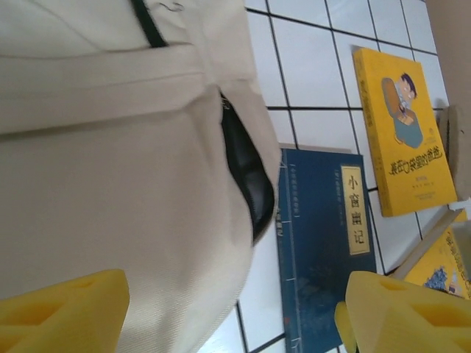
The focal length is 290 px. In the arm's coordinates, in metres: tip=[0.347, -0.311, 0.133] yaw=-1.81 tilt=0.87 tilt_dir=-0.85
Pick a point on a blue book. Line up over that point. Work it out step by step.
Blue book: pixel (324, 250)
Going straight down, the gripper lands at: (164, 268)
Offset right in the image ≈ 0.171 m
Offset up in the image ≈ 0.006 m
Image right, in the arm's axes = (cos(yaw), sin(yaw)) = (cos(-1.81), sin(-1.81)) = (-0.237, -0.972)
Image up, in the arm's axes = (-sin(yaw), cos(yaw)) = (0.972, -0.237)
Move = offset right * image right + offset up * image up = 0.171 * (-0.237, -0.972) + 0.006 * (0.972, -0.237) = (-0.035, -0.168) m
Target = tip + move = (0.347, -0.311) + (-0.035, -0.168) = (0.312, -0.479) m
Distance to move = sqrt((-0.035)^2 + (-0.168)^2) = 0.172 m
Lined up before the move (within 0.02 m)? 0.172 >= 0.02, so no
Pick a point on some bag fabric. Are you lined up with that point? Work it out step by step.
Bag fabric: pixel (110, 184)
Going straight down, the gripper lands at: (164, 268)
Offset right in the image ≈ -0.026 m
Offset up in the image ≈ 0.044 m
Image right, in the arm's axes = (cos(yaw), sin(yaw)) = (cos(-1.81), sin(-1.81)) = (-0.237, -0.972)
Image up, in the arm's axes = (-sin(yaw), cos(yaw)) = (0.972, -0.237)
Move = offset right * image right + offset up * image up = -0.026 * (-0.237, -0.972) + 0.044 * (0.972, -0.237) = (0.049, 0.015) m
Target = tip + move = (0.347, -0.311) + (0.049, 0.015) = (0.396, -0.296) m
Distance to move = sqrt(0.049^2 + 0.015^2) = 0.051 m
Lined up (within 0.02 m)? 0.051 >= 0.02, so no
